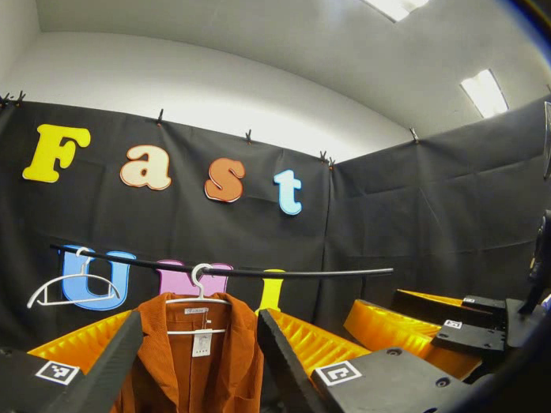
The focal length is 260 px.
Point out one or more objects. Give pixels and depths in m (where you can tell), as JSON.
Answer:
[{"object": "white hanger", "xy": [198, 293]}, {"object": "rust-orange jacket", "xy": [186, 373], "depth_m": 0.476}, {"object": "black rail", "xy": [248, 272], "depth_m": 0.519}]

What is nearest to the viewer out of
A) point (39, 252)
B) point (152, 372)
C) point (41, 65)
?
point (152, 372)

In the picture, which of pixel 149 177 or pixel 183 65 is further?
pixel 183 65

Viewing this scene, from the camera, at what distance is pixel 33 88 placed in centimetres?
103.3

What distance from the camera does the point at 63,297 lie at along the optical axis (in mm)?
693

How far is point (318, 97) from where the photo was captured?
224.9cm

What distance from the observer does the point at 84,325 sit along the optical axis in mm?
719

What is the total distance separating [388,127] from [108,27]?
125.58 inches

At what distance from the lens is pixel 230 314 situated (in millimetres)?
553

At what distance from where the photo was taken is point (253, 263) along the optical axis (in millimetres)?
1175

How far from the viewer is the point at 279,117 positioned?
198.6 cm

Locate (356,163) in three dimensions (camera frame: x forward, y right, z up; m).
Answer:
(1.306, 0.451, 0.252)

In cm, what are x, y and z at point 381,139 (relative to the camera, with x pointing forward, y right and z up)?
(254.9, 121.7, 79.1)

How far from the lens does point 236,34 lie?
1.679m

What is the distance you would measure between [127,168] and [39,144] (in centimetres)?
47.7

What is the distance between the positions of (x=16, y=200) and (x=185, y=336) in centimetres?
96.0

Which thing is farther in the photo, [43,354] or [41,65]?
[41,65]

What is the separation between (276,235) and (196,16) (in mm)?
1992
